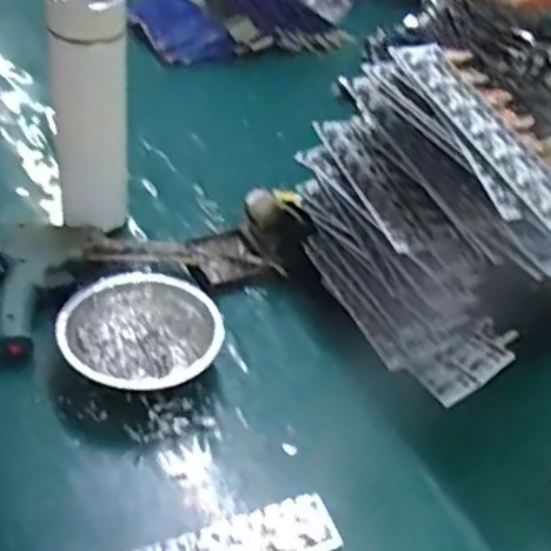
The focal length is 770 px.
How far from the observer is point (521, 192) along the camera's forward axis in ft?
1.65

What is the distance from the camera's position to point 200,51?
1.05 m

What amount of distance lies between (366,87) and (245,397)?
266 millimetres

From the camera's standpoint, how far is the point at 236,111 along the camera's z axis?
96.9cm

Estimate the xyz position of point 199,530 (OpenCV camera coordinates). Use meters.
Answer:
(-0.052, 0.175, 0.516)

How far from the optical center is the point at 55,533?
50.2 centimetres

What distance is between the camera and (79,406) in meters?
0.59

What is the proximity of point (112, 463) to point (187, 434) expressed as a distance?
0.06 meters

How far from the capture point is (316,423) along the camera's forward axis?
605 millimetres

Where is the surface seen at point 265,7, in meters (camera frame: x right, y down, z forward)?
(-0.014, -0.355, 1.048)

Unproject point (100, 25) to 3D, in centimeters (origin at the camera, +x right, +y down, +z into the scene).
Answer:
(-14.2, -20.1, 63.0)

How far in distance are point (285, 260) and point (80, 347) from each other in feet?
0.71

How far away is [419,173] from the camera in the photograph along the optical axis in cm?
58.7

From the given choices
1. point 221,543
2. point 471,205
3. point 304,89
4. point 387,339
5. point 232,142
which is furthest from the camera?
point 304,89

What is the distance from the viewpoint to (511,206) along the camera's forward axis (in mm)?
505

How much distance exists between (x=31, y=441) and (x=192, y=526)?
0.461 feet

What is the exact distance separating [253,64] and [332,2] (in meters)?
0.24

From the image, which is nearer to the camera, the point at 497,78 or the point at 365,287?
the point at 497,78

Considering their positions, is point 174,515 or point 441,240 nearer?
point 174,515

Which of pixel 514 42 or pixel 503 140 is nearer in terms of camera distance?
pixel 503 140

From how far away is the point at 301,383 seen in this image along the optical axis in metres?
0.64

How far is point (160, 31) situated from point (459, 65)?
600 millimetres

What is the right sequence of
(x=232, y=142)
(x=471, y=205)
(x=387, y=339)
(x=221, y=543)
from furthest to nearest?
(x=232, y=142)
(x=387, y=339)
(x=471, y=205)
(x=221, y=543)
